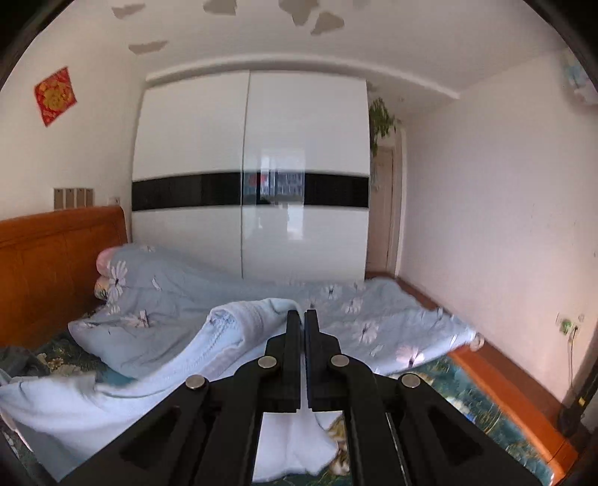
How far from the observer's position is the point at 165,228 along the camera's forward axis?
5.551 ft

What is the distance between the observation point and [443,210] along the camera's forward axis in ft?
6.97

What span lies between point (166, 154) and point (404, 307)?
2.07 metres

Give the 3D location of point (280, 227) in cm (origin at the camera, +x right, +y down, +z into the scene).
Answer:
(-13.9, -21.1, 175.5)

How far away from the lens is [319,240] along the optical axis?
1793mm

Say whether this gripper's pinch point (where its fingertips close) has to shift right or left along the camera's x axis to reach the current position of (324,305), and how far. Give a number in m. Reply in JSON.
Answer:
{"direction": "right", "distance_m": 0.140}

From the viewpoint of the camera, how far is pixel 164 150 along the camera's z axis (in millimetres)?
1542

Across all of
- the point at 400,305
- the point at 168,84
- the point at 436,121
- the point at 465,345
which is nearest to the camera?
the point at 465,345

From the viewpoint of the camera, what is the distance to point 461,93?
1403 millimetres

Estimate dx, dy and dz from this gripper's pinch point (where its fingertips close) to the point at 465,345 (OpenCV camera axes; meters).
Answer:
(0.748, 0.371, 0.633)

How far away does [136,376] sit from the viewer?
580 mm

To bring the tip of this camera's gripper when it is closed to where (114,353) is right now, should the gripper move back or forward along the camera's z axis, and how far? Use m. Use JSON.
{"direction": "forward", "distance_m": 0.462}

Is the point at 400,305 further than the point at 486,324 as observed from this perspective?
No

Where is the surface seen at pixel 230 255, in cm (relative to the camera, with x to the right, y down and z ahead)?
(-54.5, 0.8, 177.8)

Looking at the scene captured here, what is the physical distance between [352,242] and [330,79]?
1.41 meters

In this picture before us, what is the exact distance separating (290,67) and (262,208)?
1279mm

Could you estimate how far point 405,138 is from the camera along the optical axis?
265.1cm

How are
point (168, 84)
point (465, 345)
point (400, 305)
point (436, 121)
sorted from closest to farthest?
point (465, 345) → point (400, 305) → point (168, 84) → point (436, 121)

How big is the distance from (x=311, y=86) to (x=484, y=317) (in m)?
2.51

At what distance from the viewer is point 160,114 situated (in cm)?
145.8

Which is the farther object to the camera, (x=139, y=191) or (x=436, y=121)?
(x=436, y=121)

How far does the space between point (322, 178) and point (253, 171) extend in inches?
20.85

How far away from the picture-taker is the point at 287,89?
4.874ft

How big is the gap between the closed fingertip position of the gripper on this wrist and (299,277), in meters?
1.72

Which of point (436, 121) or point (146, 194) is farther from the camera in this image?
point (436, 121)

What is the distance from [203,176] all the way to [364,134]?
1.33 metres

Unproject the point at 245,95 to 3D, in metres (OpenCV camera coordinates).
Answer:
(-0.431, -1.282, 1.482)
